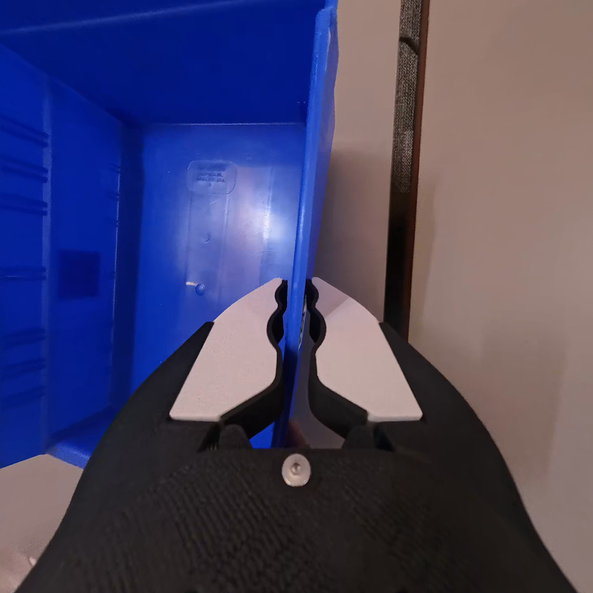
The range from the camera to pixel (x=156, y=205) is 8.3 in.
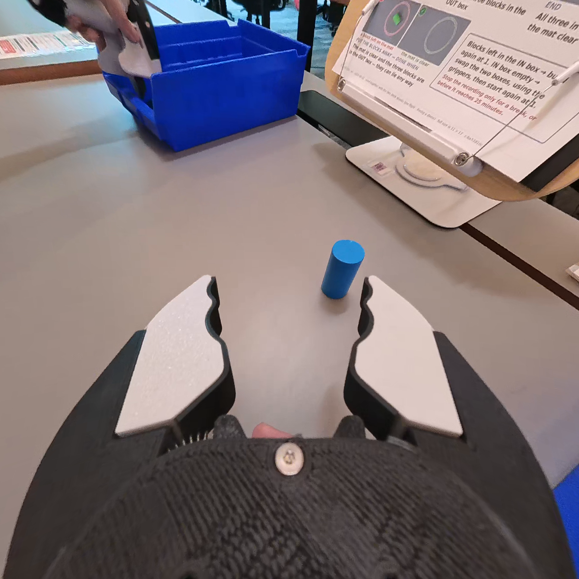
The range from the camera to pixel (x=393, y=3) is 10.9 in.
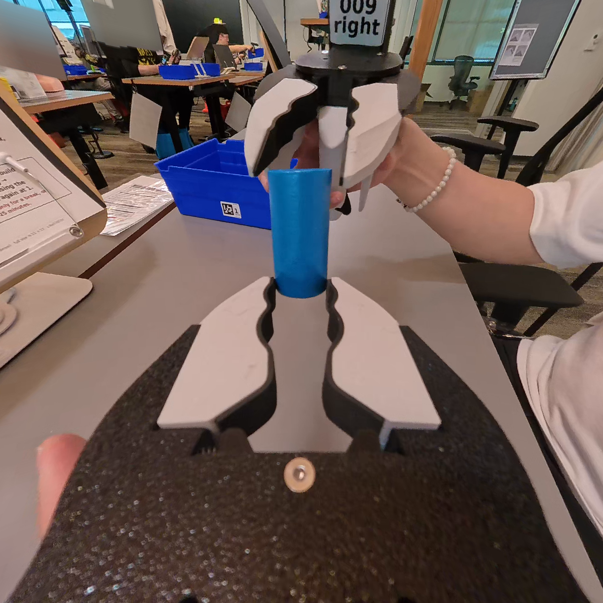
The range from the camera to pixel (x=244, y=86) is 148.9 in.
